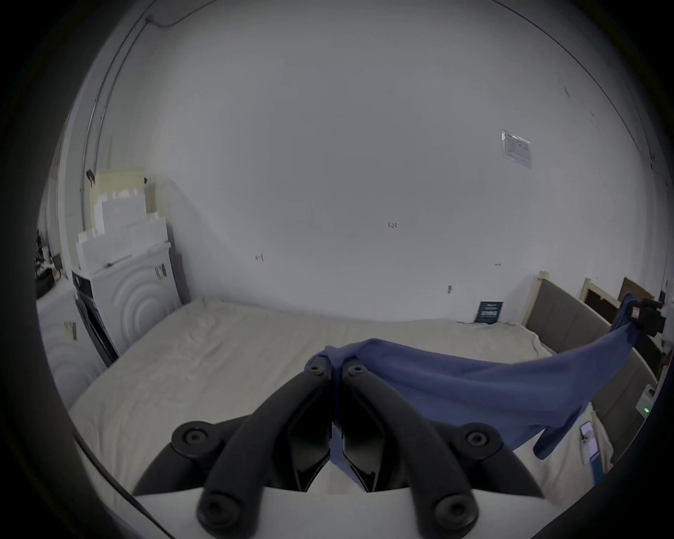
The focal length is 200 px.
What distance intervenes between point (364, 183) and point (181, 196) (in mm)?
1081

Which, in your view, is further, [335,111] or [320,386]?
[335,111]

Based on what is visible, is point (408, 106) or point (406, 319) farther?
point (406, 319)

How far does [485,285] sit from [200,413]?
1330mm

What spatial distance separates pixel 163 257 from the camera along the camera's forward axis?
0.867 meters

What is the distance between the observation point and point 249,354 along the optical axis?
26.34 inches

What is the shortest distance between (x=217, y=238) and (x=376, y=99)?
1.072 metres

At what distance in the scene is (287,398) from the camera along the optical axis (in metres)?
0.066

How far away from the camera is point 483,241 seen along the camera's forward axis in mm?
804

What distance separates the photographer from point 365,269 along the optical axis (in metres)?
0.927

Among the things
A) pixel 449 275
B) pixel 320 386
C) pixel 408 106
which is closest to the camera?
pixel 320 386

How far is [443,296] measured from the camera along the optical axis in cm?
92.2

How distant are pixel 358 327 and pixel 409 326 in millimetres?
248

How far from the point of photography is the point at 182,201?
3.046 ft

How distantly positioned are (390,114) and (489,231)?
72.0cm

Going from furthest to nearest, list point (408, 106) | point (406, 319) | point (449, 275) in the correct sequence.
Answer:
point (406, 319), point (449, 275), point (408, 106)

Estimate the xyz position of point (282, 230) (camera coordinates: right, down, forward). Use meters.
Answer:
(-0.265, -0.191, 0.916)

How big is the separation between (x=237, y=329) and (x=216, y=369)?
24.9cm

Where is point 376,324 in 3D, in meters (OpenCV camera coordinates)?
(0.190, 0.264, 0.934)

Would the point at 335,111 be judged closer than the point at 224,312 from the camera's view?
Yes

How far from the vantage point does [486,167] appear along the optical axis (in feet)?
2.247

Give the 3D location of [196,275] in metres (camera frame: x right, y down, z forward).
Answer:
(-0.919, 0.035, 1.082)

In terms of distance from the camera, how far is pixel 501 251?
0.802m
